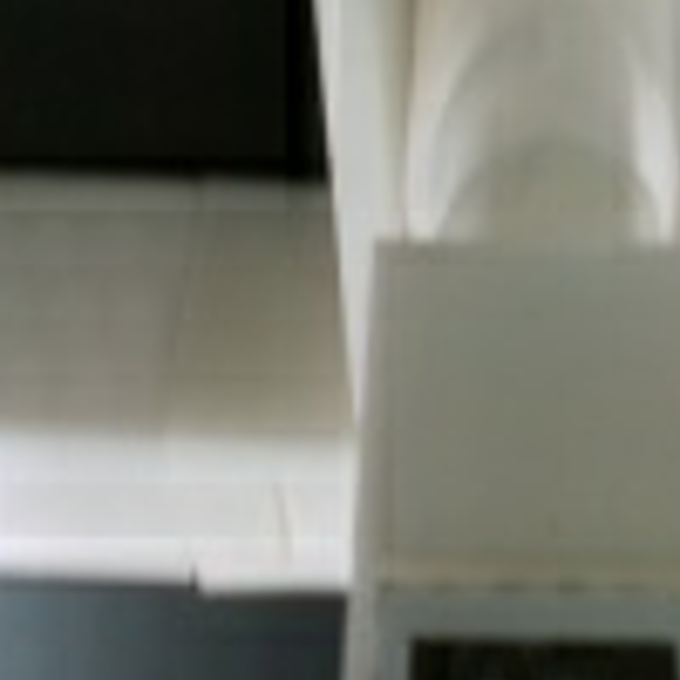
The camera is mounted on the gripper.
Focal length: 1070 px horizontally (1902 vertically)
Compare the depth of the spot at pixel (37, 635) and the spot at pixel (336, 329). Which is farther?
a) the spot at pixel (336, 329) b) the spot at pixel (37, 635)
b) the spot at pixel (37, 635)
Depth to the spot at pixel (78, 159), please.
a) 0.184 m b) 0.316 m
a) 0.184 m
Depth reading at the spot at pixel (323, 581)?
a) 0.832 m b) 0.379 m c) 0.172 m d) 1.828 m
c) 0.172 m
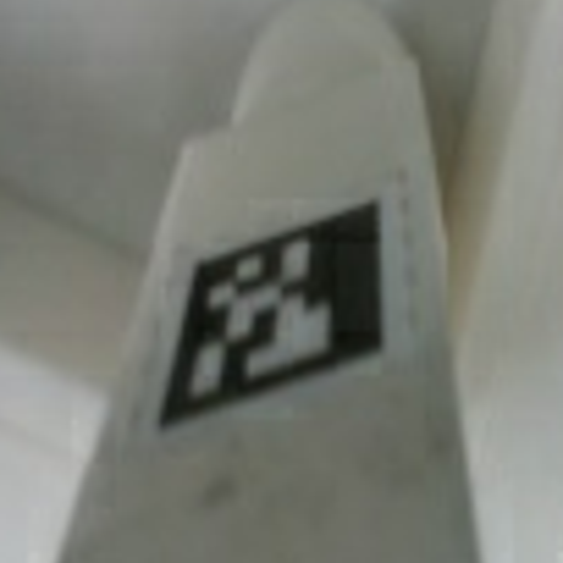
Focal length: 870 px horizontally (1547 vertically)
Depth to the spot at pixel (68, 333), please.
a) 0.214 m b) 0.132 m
b) 0.132 m
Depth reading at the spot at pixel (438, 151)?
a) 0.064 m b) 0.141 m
b) 0.141 m
